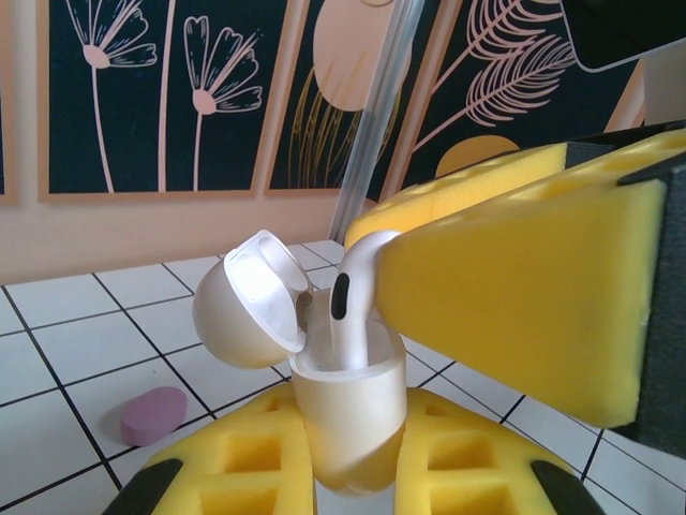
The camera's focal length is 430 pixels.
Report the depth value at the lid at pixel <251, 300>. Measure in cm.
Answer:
6.9 centimetres
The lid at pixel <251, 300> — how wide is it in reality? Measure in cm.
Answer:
1.9 centimetres
